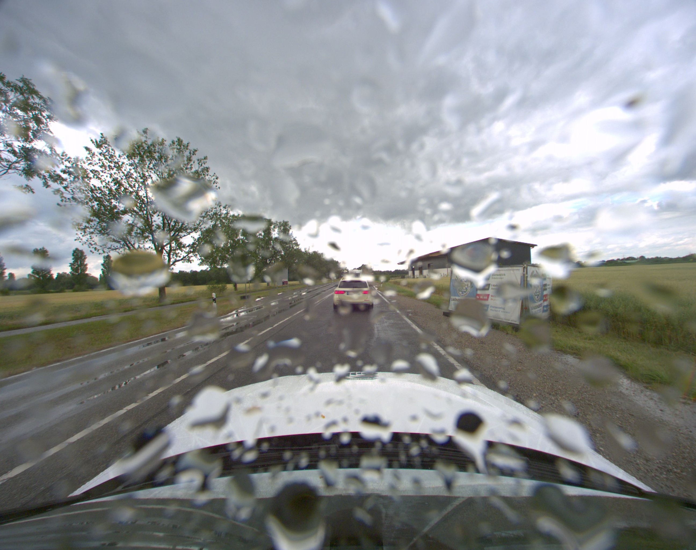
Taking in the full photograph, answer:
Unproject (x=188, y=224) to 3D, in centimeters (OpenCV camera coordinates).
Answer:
(-1320, -387, 2086)

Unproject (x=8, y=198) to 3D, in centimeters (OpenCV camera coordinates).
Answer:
(-1518, -328, 1150)

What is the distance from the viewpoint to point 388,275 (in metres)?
66.8

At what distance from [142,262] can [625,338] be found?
28.9 m

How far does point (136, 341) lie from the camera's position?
279 inches

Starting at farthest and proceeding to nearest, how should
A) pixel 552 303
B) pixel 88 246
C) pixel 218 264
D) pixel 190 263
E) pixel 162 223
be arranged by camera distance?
1. pixel 218 264
2. pixel 190 263
3. pixel 162 223
4. pixel 88 246
5. pixel 552 303

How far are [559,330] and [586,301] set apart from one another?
1421mm

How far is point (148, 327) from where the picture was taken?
9.95 m

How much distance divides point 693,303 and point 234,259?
3878 centimetres

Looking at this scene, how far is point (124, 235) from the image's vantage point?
20.2m

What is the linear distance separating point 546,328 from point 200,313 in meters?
14.7

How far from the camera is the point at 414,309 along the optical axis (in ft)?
40.3

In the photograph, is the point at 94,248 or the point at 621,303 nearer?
the point at 621,303

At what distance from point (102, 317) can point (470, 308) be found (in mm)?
18298

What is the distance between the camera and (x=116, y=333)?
8.77m

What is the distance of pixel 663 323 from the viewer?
5.93 metres

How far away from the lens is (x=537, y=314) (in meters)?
7.84

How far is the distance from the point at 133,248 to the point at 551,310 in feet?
89.8

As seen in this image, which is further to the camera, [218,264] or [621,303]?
[218,264]

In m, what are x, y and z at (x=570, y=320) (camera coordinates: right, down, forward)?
(6.92, 1.48, 8.27)

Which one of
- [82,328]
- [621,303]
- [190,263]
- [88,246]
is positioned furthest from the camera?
[190,263]

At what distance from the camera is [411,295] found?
19724 mm

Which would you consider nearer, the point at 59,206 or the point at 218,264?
the point at 59,206
